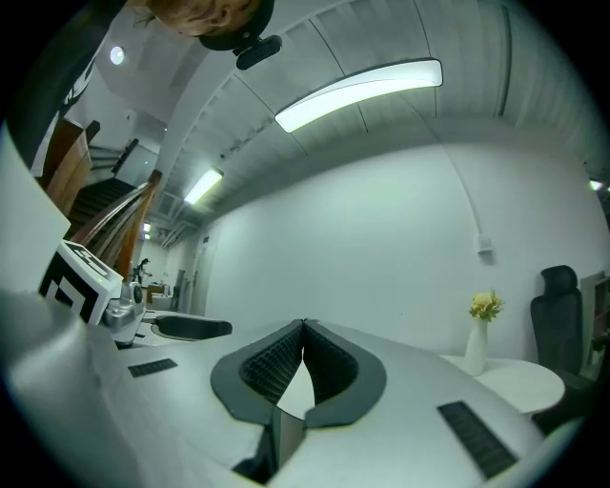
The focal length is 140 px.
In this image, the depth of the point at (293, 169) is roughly 1.67m.
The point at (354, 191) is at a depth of 1.10m.
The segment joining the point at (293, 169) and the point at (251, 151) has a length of 0.60m.
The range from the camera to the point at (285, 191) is 1.59m.
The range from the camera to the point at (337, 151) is 1.35m.
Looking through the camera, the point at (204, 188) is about 1.77m away.
